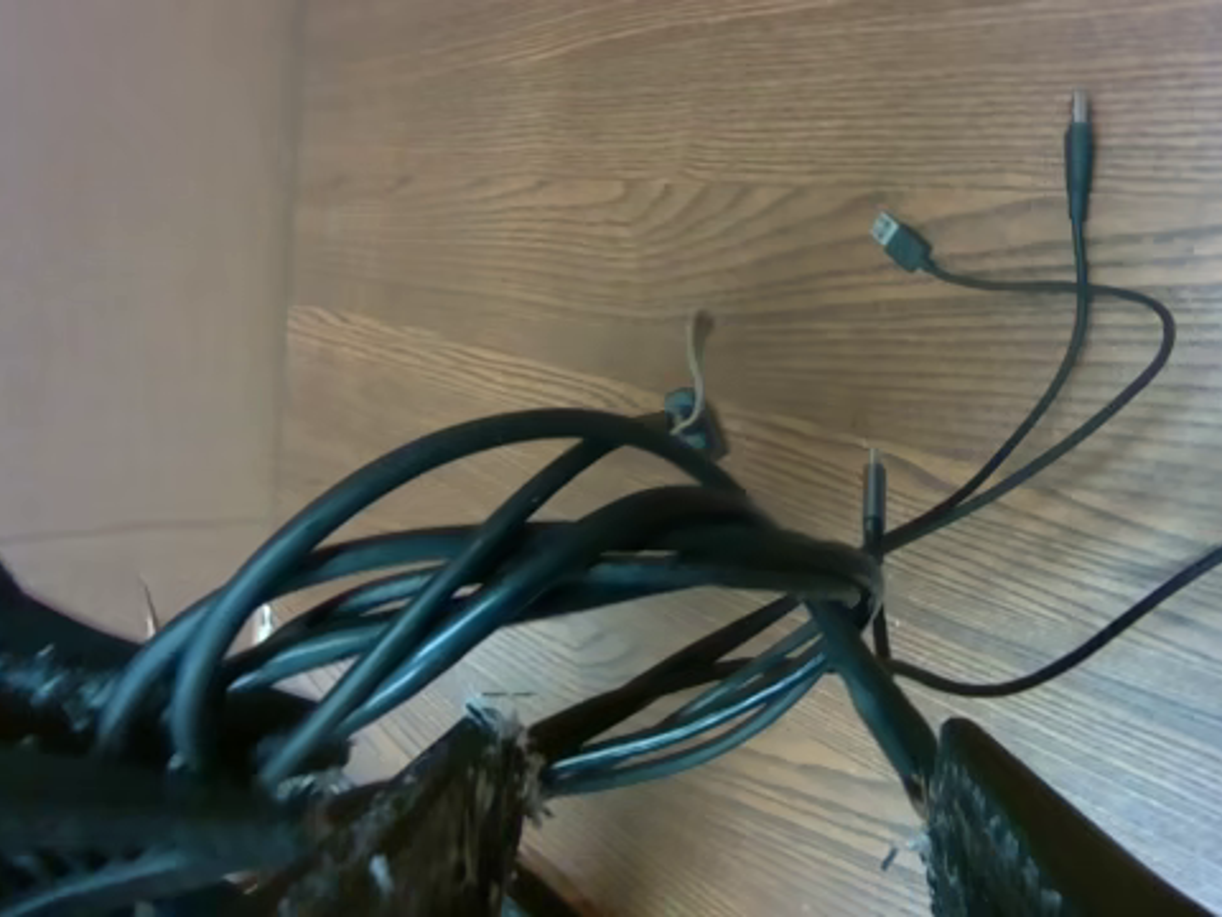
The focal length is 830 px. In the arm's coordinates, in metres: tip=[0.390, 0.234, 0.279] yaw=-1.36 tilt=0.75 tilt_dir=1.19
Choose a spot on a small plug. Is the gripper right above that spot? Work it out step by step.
Small plug: at (894, 238)
Spot straight below the gripper: (1188, 523)
Gap right in the image ~ -0.129 m
Gap up in the image ~ 0.126 m
Image right, in the arm's axes = (cos(yaw), sin(yaw)) = (cos(-1.36), sin(-1.36)) = (0.209, -0.978)
Image up, in the arm's axes = (-sin(yaw), cos(yaw)) = (0.978, 0.209)
Move = gap right * image right + gap up * image up = -0.129 * (0.209, -0.978) + 0.126 * (0.978, 0.209) = (0.096, 0.152) m
Target = tip + move = (0.390, 0.234) + (0.096, 0.152) = (0.486, 0.386) m
Length of the move = sqrt(0.096**2 + 0.152**2) = 0.180 m
Lined up (within 0.02 m)? 0.180 >= 0.02, so no
